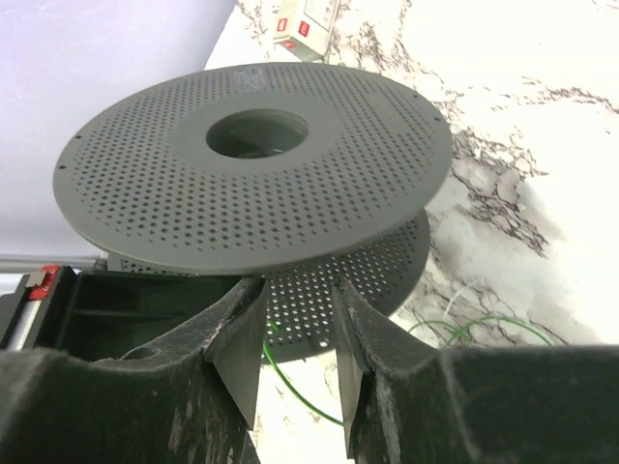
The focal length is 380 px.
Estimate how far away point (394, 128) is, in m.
0.192
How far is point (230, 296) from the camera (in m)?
0.119
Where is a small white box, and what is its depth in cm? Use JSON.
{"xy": [304, 23], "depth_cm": 39.2}
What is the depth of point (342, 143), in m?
0.183
